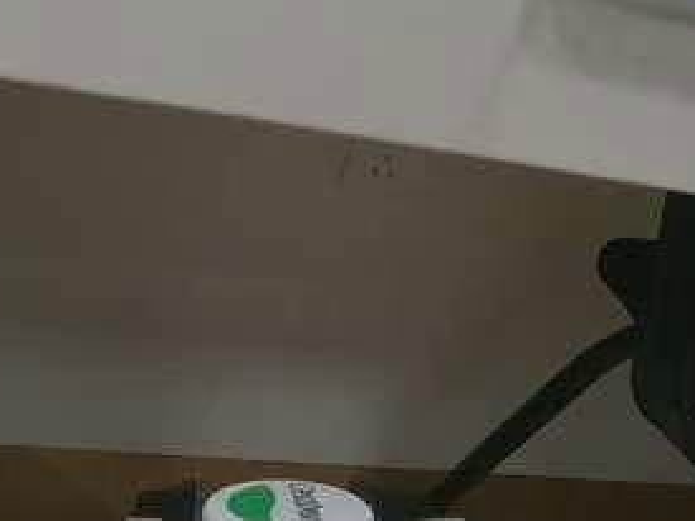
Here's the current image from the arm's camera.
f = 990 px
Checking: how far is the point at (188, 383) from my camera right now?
911 mm
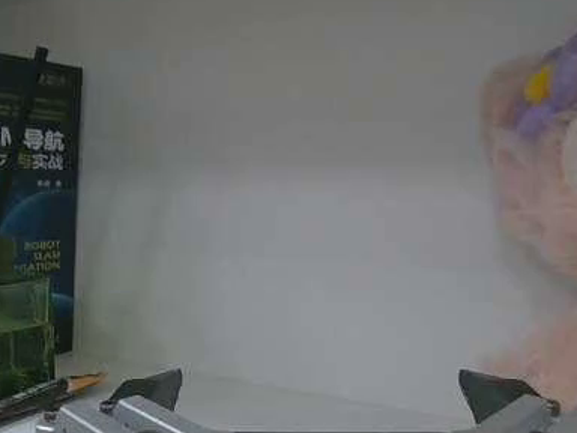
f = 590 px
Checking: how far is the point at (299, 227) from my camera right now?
424 mm
